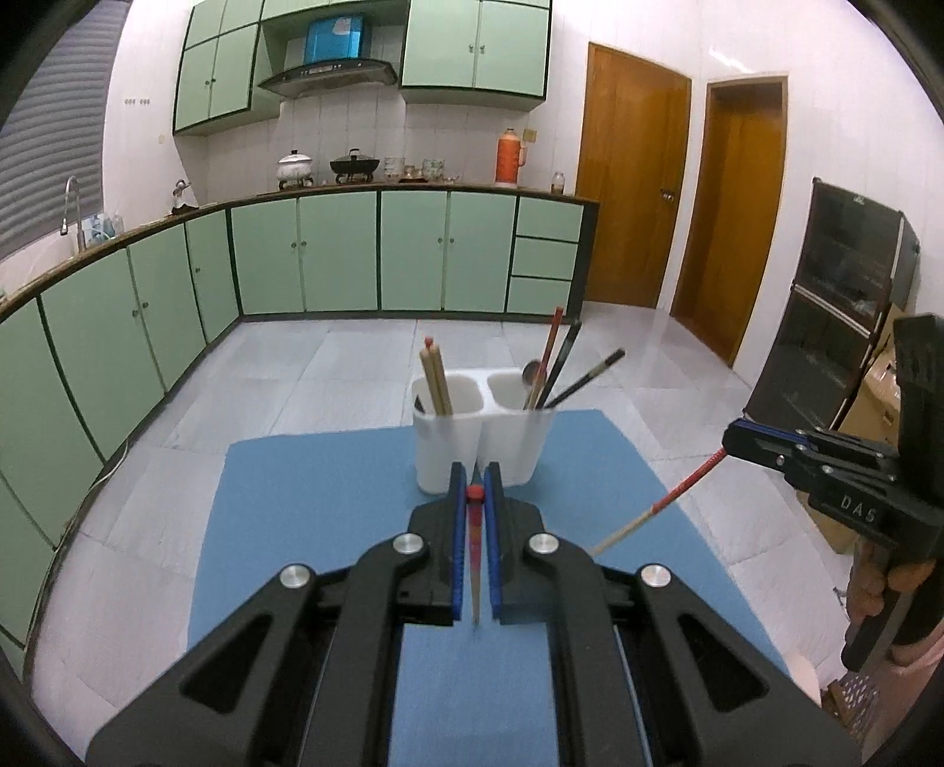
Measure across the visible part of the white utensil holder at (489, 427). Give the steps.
Real size ≈ 13.7 cm
Edges: (416, 434), (550, 425)
Size in the image = √((550 − 416)² + (434 − 425)²) = 134 px
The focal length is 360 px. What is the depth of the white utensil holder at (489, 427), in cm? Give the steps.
Distance from the camera = focal length × real size ÷ size in the image = 360 × 13.7 ÷ 134 = 36.8 cm
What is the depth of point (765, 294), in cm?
158.2
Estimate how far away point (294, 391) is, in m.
1.40
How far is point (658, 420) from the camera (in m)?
1.40
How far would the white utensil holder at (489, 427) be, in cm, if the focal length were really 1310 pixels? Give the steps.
Distance from the camera = focal length × real size ÷ size in the image = 1310 × 13.7 ÷ 134 = 133.9 cm
